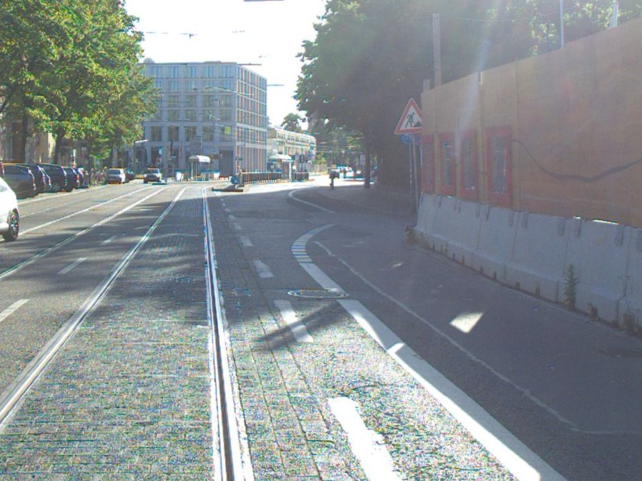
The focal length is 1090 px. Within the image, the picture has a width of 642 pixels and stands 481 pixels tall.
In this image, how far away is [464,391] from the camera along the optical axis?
299 inches

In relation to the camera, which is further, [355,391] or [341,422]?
[355,391]

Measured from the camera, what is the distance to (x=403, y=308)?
11753 mm

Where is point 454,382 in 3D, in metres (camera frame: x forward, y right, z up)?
(7.86, 0.94, -0.96)

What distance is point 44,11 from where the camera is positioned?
39.7 metres

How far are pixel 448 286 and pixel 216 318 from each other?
14.4 feet

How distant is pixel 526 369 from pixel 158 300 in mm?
4888

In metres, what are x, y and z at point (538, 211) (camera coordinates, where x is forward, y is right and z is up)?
(14.84, 2.91, 0.38)

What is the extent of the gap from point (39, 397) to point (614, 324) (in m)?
6.47

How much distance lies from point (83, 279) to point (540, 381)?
25.4 feet

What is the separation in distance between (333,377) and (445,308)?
14.0ft

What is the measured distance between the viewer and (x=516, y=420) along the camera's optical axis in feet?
22.5

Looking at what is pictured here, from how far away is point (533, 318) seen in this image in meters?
11.6

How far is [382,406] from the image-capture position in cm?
701

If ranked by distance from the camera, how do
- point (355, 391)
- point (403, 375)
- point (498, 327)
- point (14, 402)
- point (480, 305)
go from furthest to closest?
point (480, 305) > point (498, 327) > point (403, 375) > point (355, 391) > point (14, 402)

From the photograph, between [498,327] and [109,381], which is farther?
[498,327]

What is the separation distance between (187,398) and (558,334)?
458 centimetres

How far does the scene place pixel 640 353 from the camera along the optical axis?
9.68m

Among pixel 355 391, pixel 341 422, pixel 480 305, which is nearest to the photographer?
pixel 341 422

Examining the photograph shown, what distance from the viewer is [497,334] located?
403 inches

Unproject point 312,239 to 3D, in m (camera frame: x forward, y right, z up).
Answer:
(22.22, -0.18, 0.03)

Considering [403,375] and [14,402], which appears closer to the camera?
[14,402]

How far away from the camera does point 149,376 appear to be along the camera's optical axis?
7.72 m
